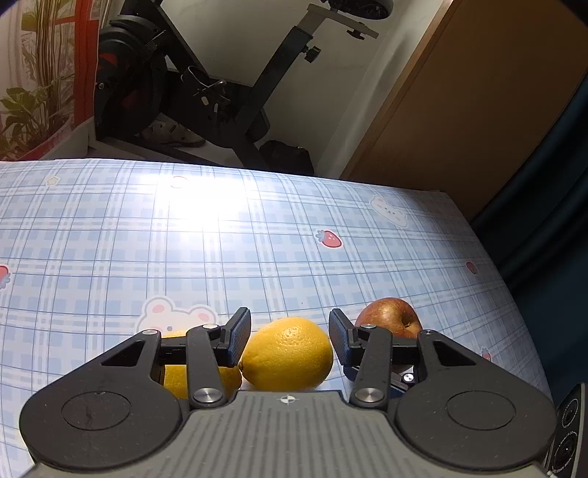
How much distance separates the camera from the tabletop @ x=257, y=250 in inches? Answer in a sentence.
It's about 10 inches away.
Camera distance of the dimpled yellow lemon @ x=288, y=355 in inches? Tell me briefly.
Maybe 6 inches.
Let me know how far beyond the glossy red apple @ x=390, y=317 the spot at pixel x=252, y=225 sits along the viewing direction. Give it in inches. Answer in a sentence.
It's 3 inches deeper.
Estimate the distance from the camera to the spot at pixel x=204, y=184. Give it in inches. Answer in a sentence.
It's about 12 inches away.
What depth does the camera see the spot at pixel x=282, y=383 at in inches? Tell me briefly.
Around 6 inches.
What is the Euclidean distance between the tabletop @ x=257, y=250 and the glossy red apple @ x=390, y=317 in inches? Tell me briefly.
roughly 5 inches
